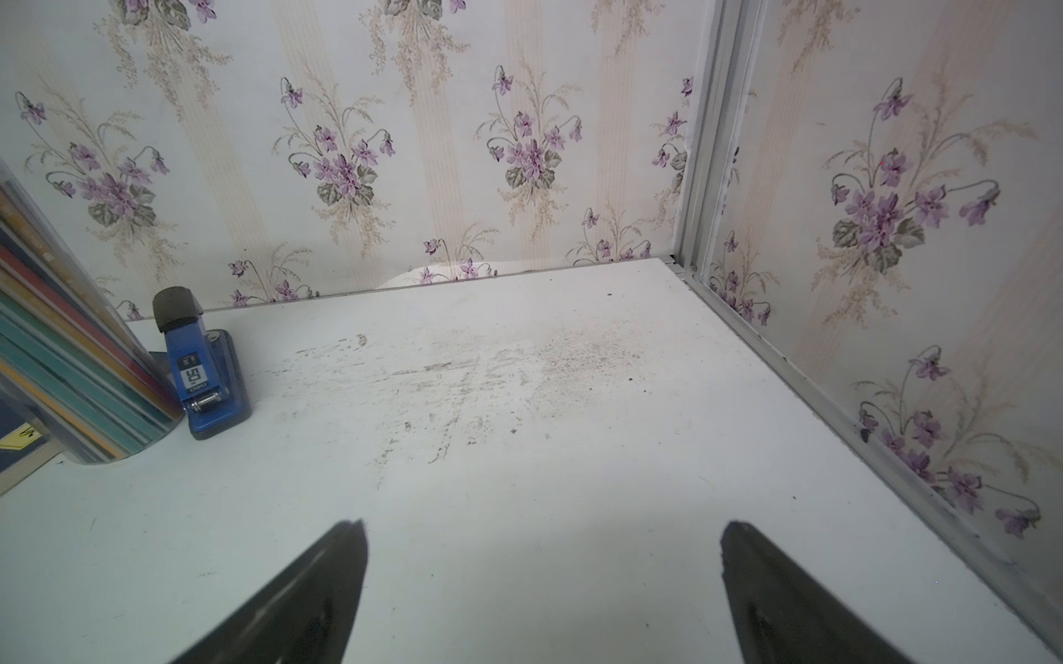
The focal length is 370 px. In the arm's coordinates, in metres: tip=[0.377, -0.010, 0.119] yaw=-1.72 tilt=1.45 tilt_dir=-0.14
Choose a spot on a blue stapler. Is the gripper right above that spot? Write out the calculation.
Blue stapler: at (205, 374)
Where the gripper would land: below the picture
Error right in the picture: about -0.251 m
Error up in the picture: about 0.158 m
Picture right, in the arm's axes = (cos(yaw), sin(yaw)) = (cos(-1.72), sin(-1.72)) = (-0.149, -0.989)
Picture up, in the arm's axes = (-sin(yaw), cos(yaw)) = (0.989, -0.149)
Move = error right * picture right + error up * picture up = -0.251 * (-0.149, -0.989) + 0.158 * (0.989, -0.149) = (0.194, 0.225) m
Goal = tip + move = (0.377, -0.010) + (0.194, 0.225) = (0.571, 0.215) m
Length of the move = sqrt(0.194^2 + 0.225^2) = 0.297 m
Lined up (within 0.02 m)? 0.297 >= 0.02, so no
